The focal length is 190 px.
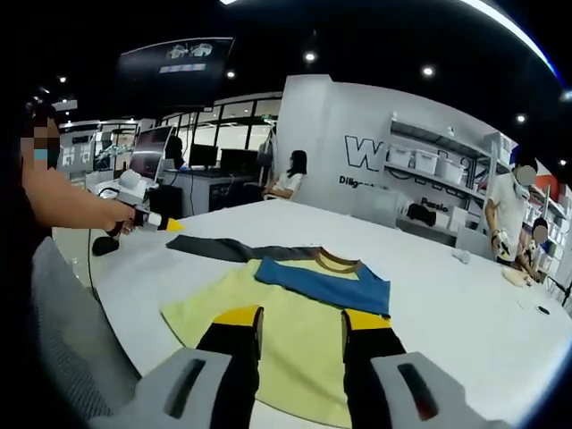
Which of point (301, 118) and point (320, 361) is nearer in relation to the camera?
point (320, 361)

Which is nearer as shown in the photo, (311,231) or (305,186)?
(311,231)

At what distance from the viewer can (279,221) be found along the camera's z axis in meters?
0.822

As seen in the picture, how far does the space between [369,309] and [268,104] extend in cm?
400.1

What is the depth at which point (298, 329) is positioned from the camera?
27.3 cm

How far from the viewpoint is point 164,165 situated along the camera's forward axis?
2.631 metres

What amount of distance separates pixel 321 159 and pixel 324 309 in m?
2.672

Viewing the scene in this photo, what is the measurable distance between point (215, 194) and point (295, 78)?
2.199 meters

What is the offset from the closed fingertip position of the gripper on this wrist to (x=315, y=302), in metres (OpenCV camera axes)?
(0.026, 0.098, 0.218)

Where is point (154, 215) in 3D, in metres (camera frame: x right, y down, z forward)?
(-0.314, -0.018, 0.328)

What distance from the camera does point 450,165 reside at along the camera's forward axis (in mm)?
1533

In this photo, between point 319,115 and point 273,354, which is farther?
point 319,115

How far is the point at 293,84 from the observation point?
2386 millimetres

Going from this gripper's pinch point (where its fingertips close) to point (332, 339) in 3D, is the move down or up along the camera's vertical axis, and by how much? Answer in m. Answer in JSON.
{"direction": "down", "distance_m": 0.130}

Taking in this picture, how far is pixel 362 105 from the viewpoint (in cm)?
230.7

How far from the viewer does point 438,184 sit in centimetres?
212.9

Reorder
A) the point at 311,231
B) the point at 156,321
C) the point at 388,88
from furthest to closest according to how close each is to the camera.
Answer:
the point at 388,88
the point at 311,231
the point at 156,321

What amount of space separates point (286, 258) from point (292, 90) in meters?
2.910

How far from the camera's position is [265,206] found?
3.444 ft

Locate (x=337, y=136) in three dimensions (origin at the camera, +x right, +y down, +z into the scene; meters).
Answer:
(0.603, -1.309, 2.558)

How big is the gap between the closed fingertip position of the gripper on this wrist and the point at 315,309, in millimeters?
225

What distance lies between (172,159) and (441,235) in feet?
14.806

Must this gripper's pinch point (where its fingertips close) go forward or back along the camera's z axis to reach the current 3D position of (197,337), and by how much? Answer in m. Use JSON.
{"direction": "forward", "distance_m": 0.084}

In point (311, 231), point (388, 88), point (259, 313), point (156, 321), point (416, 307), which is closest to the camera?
point (259, 313)

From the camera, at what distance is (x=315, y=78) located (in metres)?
2.249

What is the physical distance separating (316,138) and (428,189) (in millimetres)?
1783

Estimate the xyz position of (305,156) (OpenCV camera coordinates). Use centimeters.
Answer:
(9.9, -81.0, 217.6)
